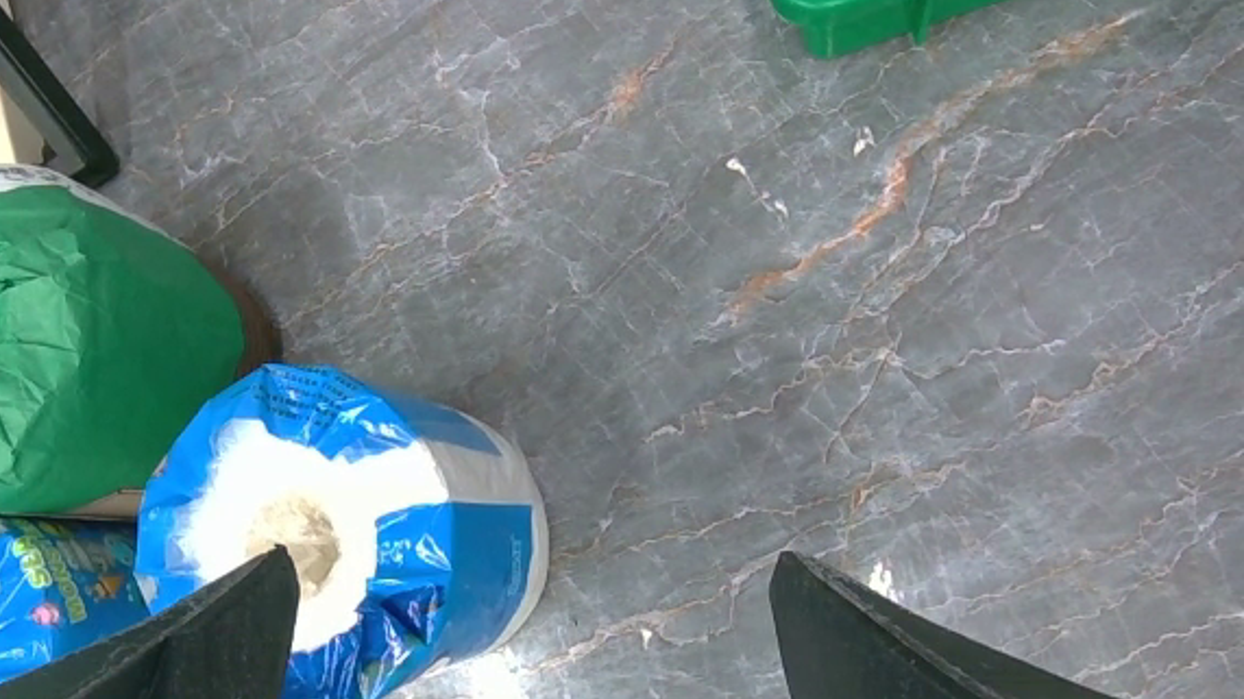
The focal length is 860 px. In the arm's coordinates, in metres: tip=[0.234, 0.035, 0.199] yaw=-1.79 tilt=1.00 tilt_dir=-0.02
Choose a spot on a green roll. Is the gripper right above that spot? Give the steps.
Green roll: pixel (40, 342)
Where the gripper would land: (682, 556)
Gap right in the image ≈ -0.188 m
Gap up in the image ≈ 0.070 m
Image right, in the arm's axes = (cos(yaw), sin(yaw)) = (cos(-1.79), sin(-1.79)) = (-0.217, -0.976)
Image up, in the arm's axes = (-sin(yaw), cos(yaw)) = (0.976, -0.217)
Move = gap right × image right + gap up × image up = -0.188 × (-0.217, -0.976) + 0.070 × (0.976, -0.217) = (0.109, 0.168) m
New position = tip + move = (0.234, 0.035) + (0.109, 0.168) = (0.343, 0.203) m
Length of the move = √(0.109² + 0.168²) = 0.200 m
Lined up (within 0.02 m)? 0.200 ≥ 0.02, so no
